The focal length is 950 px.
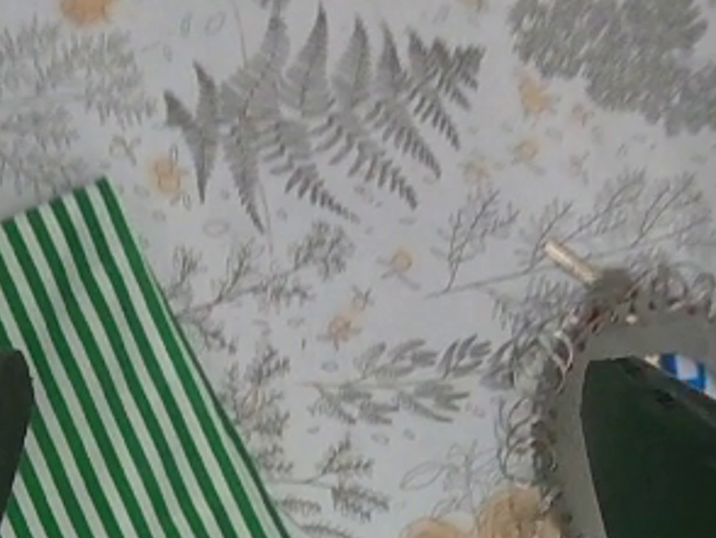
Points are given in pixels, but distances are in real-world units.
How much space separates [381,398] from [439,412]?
0.090 feet

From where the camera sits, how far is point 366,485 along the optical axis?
0.391 m

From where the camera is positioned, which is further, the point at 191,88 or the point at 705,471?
the point at 191,88

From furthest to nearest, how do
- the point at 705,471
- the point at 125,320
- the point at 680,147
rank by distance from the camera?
the point at 680,147 → the point at 125,320 → the point at 705,471

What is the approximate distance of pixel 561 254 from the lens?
44.5 centimetres

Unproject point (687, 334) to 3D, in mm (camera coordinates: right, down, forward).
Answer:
(157, 31, 456)

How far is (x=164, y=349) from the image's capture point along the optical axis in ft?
1.148

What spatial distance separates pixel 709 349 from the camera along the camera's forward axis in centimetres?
45.9

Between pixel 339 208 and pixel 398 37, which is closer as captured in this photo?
pixel 339 208

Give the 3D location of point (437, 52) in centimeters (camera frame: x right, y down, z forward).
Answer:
(3.7, -10.2, 44.5)

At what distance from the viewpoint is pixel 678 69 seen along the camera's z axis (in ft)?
1.619

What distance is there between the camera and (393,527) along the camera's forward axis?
392 mm

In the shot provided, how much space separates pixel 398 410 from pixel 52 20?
0.217 meters

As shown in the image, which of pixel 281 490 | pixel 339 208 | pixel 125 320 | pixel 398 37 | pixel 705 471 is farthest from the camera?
pixel 398 37

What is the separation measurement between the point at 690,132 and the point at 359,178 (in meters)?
0.185

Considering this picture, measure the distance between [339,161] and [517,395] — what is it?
0.426 ft

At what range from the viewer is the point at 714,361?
1.508ft

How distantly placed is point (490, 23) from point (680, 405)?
36.6 centimetres

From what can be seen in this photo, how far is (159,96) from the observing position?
0.394 meters

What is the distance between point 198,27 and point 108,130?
0.204ft

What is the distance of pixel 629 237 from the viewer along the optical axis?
1.514 ft

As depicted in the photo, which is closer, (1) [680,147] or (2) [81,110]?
(2) [81,110]

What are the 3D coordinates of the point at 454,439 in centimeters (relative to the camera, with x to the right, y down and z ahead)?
(4.1, 7.3, 40.9)
